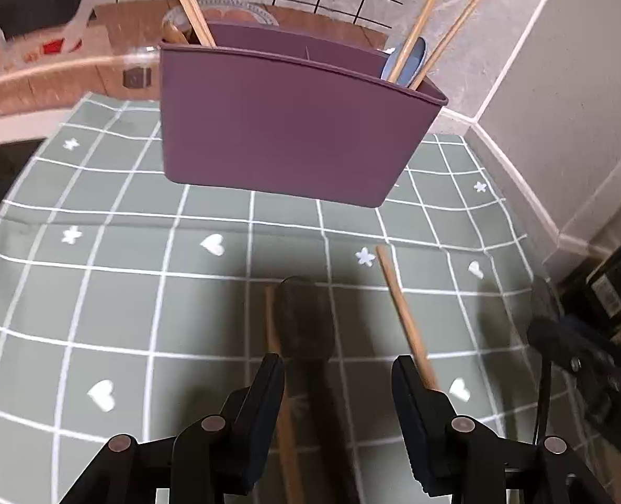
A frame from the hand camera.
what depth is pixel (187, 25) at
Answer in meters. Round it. approx. 0.18 meters
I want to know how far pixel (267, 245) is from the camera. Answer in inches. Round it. approx. 8 inches
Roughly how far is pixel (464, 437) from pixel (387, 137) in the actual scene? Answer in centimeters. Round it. approx. 19 centimeters
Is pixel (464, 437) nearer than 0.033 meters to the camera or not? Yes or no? no
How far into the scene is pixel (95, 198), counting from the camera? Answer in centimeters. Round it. approx. 19 centimeters
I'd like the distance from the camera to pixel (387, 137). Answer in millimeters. approx. 204 millimeters
